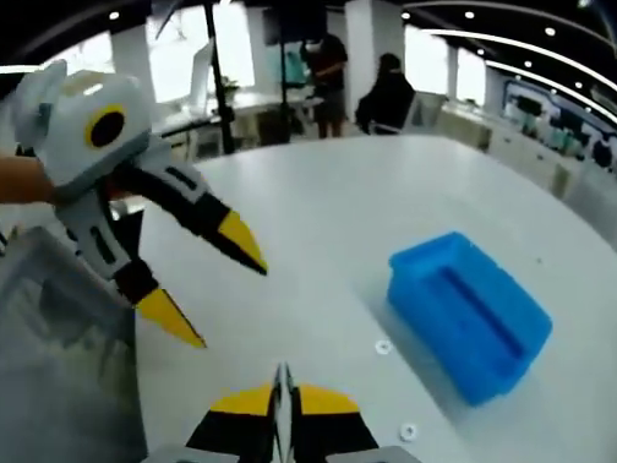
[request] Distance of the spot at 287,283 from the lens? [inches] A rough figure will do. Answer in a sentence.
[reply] The z-distance from the camera to the spot at 287,283 is 12 inches.
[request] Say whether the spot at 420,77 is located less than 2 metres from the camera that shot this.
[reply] nope
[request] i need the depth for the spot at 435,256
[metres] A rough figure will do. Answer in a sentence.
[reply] Along the camera's viewing axis, the spot at 435,256 is 0.28 metres out.
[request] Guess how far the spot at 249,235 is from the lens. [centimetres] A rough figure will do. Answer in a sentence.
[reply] The estimated depth of the spot at 249,235 from the camera is 18 centimetres.
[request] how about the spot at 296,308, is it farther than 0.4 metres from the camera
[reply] nope
